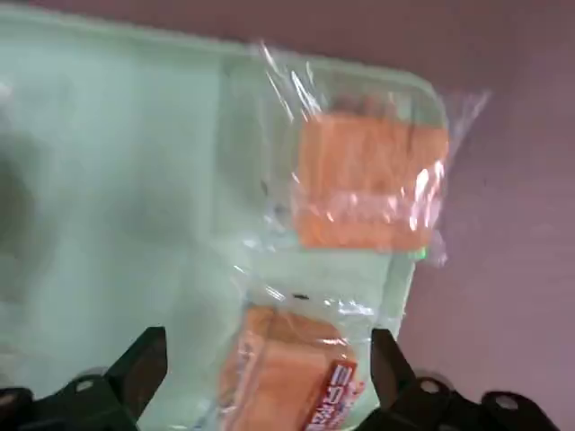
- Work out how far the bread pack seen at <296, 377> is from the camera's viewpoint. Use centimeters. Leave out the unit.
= 22.9
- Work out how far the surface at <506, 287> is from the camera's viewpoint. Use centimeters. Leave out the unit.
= 27.8
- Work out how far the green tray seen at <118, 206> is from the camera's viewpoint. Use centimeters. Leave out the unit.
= 21.2
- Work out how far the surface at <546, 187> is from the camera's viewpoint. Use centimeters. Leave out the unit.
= 25.7
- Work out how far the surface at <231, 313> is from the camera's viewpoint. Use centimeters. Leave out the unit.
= 24.5
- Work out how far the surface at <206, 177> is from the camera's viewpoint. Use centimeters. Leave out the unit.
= 21.6
